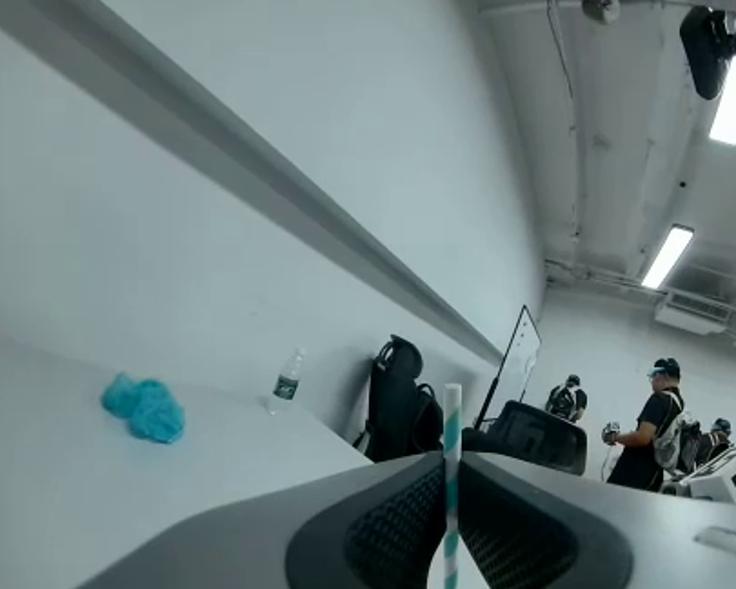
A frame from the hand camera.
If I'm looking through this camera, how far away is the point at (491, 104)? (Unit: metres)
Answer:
1.563 m
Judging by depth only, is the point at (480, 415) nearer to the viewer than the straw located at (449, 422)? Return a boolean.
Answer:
false
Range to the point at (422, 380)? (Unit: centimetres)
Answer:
198.6 cm
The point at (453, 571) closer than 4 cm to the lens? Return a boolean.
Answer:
false
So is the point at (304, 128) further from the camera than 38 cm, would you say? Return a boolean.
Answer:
true
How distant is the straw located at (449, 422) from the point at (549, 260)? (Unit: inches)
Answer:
163.1 in
